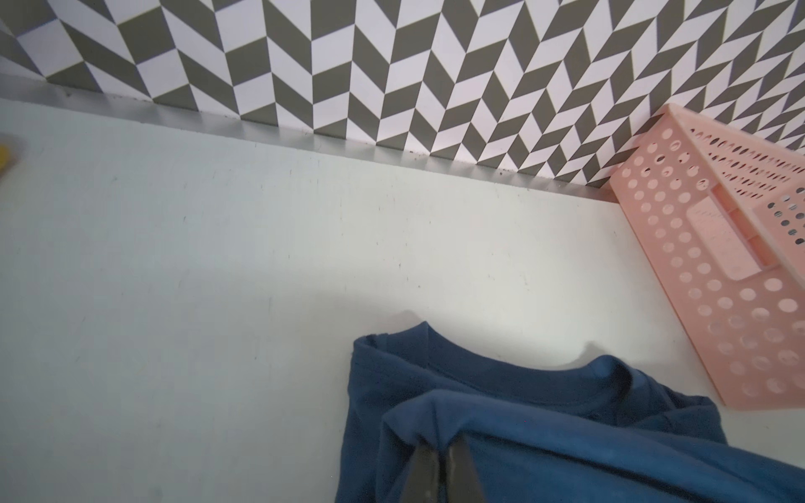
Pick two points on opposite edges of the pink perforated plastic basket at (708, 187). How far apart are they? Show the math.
Real span ≈ 23.6 cm
Edge pixels: (707, 118), (707, 371)
Span in pixels = 371 − 118 = 253 px
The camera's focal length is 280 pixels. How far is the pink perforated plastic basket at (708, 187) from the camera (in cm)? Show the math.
Depth = focal length × real span / span in pixels = 280 × 23.6 / 253 = 26.1 cm
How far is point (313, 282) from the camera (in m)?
0.168
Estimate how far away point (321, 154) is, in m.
0.228
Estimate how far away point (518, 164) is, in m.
0.308
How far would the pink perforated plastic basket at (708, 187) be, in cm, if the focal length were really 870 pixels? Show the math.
Depth = focal length × real span / span in pixels = 870 × 23.6 / 253 = 81.2 cm
